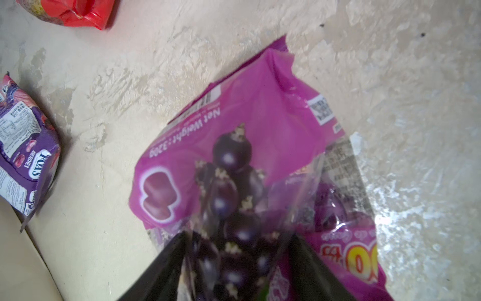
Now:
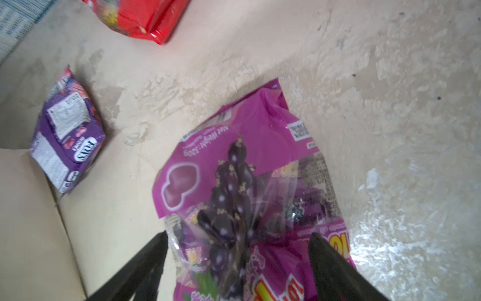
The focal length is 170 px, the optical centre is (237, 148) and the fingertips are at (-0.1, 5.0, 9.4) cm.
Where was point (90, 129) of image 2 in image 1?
[40, 141]
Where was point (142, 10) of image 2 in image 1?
out of view
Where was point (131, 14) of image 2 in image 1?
out of view
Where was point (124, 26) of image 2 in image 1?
[52, 12]
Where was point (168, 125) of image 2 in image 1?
[126, 121]
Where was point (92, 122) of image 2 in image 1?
[43, 133]
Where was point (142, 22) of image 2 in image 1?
[69, 2]
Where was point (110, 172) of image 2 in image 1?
[75, 185]
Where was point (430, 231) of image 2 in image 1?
[426, 194]
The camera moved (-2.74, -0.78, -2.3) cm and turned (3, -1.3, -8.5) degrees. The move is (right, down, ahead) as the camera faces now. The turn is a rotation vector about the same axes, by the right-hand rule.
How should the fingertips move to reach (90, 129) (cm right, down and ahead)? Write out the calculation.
Same point in image 1: (40, 141)
Lens distortion: small
Without the rotation = (40, 141) rotated by (-3, 1.3, 8.5) degrees = (52, 122)
Shift in x = 52 - 90 = -38 px
Pixels from centre = 52 - 237 = -185 px
Depth = (focal length * move right - pixels from centre * move ahead) / shift = (170 * (-2.74) - (-185) * (-2.3)) / (-38) = (-465.8 - 425.5) / (-38) = -891.3 / (-38) = 23.5 cm
Right of the camera ~ -20.6 cm
Down from the camera ~ -2.5 cm
From the fingertips = (right, down, depth) - fingertips = (-20.6, -2.5, 23.5) - (-0.1, 5.0, 9.4) = (-20.5, -7.5, 14.1) cm
Between the fingers? no
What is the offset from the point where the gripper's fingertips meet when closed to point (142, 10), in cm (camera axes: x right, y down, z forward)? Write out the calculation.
Same point in image 1: out of view, so can't triangulate
Estimated depth ~ 19.3 cm
Right of the camera ~ -10.9 cm
Down from the camera ~ -14.7 cm
From the fingertips = (right, down, depth) - fingertips = (-10.9, -14.7, 19.3) - (-0.1, 5.0, 9.4) = (-10.8, -19.7, 9.9) cm
Between the fingers? no
